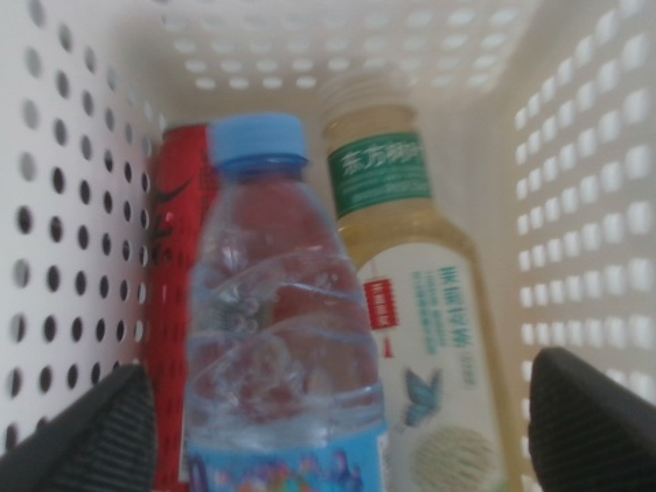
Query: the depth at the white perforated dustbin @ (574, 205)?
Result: ~22.6 centimetres
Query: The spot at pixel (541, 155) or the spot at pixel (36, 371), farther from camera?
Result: The spot at pixel (541, 155)
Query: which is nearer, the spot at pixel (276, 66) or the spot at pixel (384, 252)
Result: The spot at pixel (384, 252)
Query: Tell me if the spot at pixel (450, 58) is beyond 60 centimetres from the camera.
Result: Nope
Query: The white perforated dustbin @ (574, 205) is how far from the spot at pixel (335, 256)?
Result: ~9.4 centimetres
